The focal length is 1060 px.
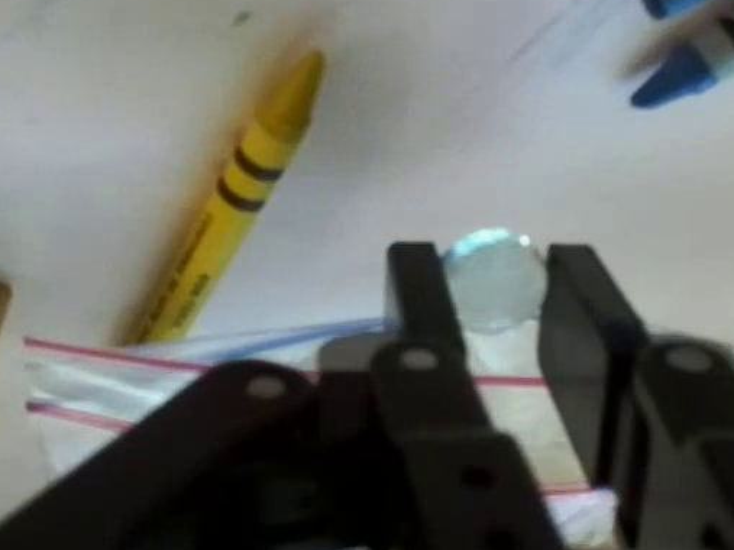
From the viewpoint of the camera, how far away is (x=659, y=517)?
0.397ft

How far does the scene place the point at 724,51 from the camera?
6.47 inches

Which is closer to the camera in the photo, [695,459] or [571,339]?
[695,459]

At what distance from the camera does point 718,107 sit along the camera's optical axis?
0.607ft

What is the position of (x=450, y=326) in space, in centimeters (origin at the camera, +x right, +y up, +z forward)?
(1.1, -0.7, 13.9)

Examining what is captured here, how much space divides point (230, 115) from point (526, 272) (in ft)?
0.19

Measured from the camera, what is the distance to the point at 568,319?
0.515ft

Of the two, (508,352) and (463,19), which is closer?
(463,19)

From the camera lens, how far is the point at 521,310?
0.592 ft

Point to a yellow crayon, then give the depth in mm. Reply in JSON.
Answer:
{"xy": [229, 203], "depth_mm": 157}

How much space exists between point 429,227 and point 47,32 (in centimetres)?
7.9

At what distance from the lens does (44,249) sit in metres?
0.16

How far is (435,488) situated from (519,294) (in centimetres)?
8.6

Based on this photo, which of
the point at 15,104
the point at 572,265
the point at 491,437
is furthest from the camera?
the point at 572,265

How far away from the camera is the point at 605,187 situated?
0.19 m

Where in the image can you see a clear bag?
[113,384]

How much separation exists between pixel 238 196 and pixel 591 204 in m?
0.07

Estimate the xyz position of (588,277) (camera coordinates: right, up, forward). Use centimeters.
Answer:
(3.2, 0.0, 15.5)

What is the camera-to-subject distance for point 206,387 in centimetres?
12.0
